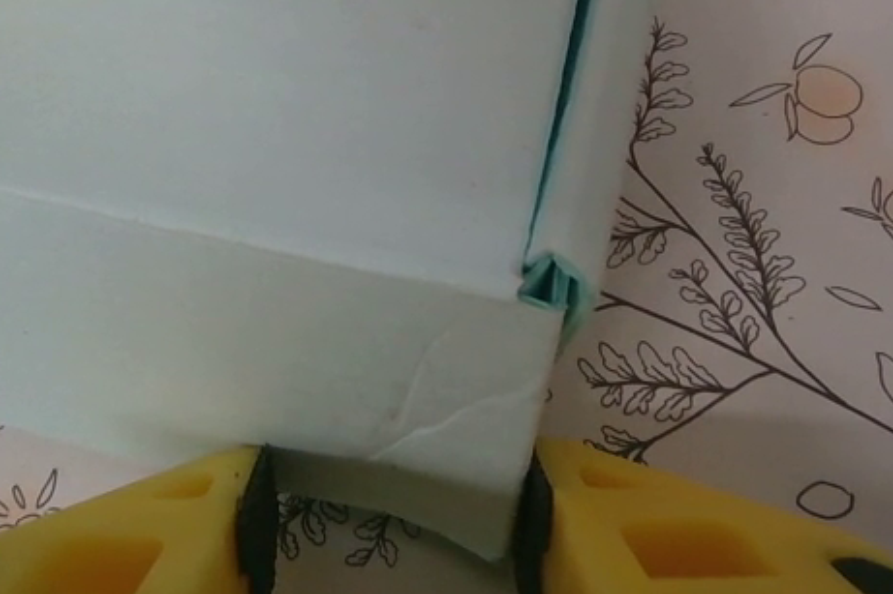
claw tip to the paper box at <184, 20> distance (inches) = 2.4
